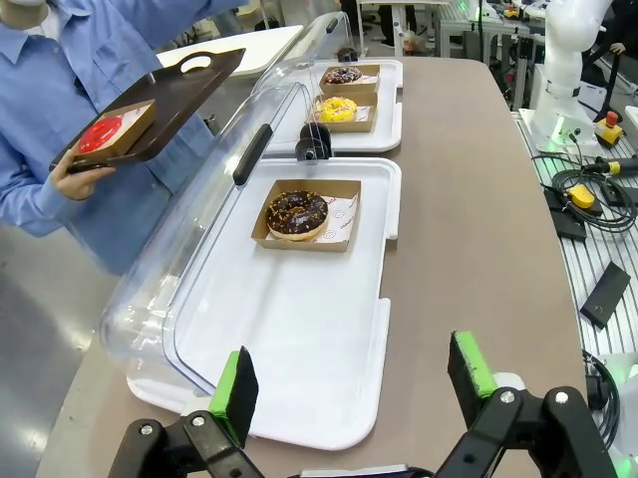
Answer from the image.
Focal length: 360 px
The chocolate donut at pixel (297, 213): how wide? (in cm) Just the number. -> 8.9
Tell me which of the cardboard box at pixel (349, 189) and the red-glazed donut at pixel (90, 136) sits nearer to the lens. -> red-glazed donut
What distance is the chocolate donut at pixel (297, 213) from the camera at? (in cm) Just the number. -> 51.7
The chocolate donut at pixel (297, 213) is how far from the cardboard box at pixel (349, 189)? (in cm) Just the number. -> 9.9
